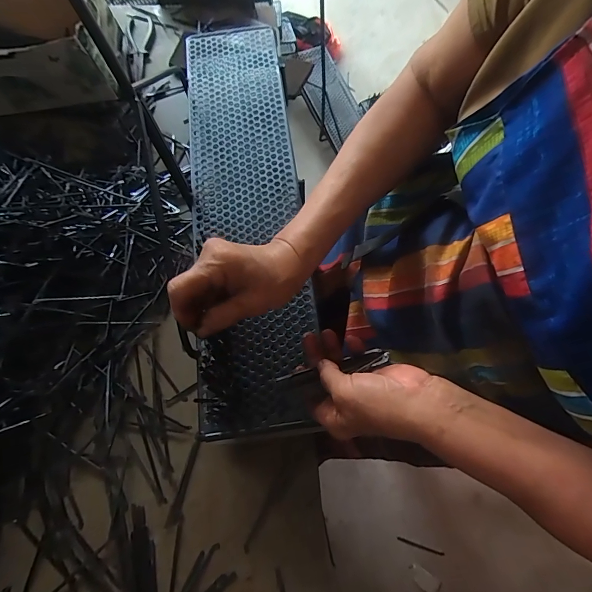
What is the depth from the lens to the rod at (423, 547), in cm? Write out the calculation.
Opposite edges: (396, 537), (444, 555)
Actual span across the line of sight ≈ 12.1 cm
Apparent span = √((444 − 396)² + (555 − 537)²) = 51 px
Focal length ≈ 360 px
Depth = focal length × actual span / apparent span = 360 × 12.1 / 51 = 85.4 cm
